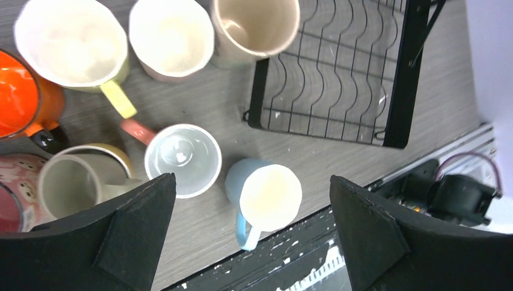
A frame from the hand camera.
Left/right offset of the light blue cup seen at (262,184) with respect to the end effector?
0.010 m to the right
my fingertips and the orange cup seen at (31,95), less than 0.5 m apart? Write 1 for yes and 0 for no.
1
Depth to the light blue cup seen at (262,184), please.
approximately 0.316 m
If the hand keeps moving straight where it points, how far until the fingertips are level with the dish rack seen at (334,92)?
approximately 0.293 m
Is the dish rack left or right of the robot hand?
right
